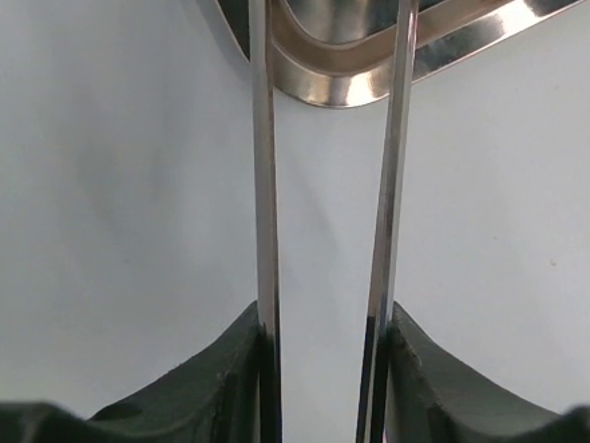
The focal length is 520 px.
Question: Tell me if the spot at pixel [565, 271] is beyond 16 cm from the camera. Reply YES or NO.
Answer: YES

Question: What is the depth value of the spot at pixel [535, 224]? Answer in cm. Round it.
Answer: 20 cm

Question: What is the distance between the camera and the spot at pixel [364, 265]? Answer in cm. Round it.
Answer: 20 cm

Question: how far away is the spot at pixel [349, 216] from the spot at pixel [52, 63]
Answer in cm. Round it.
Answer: 11 cm

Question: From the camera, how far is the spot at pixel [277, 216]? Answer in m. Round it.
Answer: 0.19 m

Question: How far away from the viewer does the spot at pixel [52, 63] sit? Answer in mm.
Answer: 179 mm

